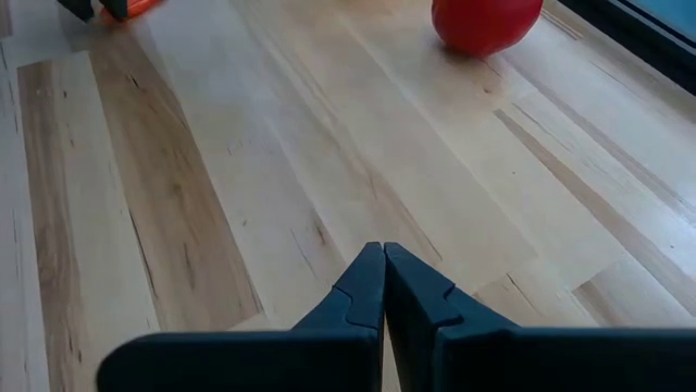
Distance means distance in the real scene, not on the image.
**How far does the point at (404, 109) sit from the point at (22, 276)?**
22.1 centimetres.

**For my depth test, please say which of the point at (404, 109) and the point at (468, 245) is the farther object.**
The point at (404, 109).

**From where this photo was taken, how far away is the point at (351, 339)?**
3.5 centimetres.

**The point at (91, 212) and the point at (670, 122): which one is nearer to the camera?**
The point at (91, 212).

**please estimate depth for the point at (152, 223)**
18.2 centimetres.

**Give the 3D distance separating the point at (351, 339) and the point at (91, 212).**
20.3 centimetres.

